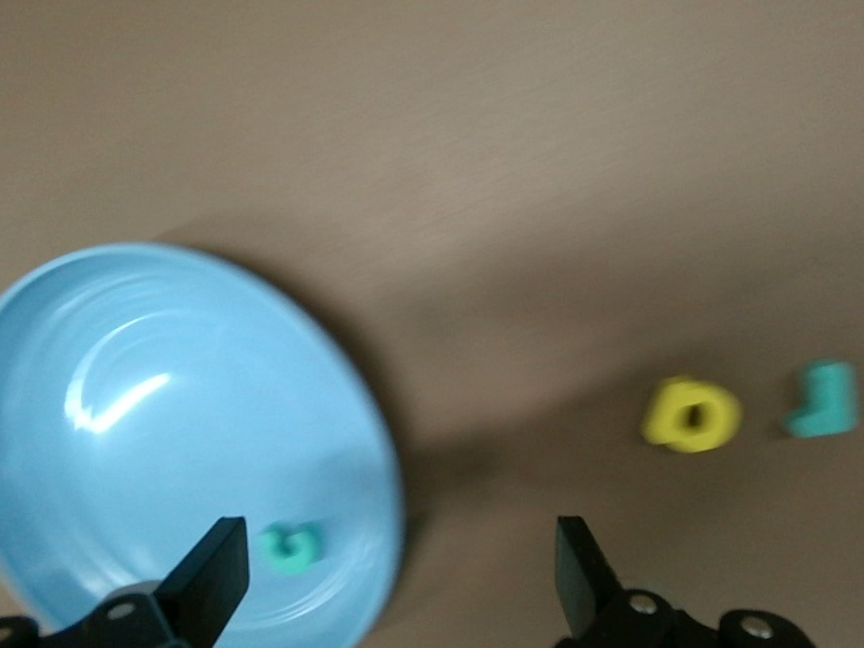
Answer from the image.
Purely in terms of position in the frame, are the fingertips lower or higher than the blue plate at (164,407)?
Lower

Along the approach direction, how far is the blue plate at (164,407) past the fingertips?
About 6.3 centimetres

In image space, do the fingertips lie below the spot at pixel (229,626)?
No

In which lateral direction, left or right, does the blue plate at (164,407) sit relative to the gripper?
Left

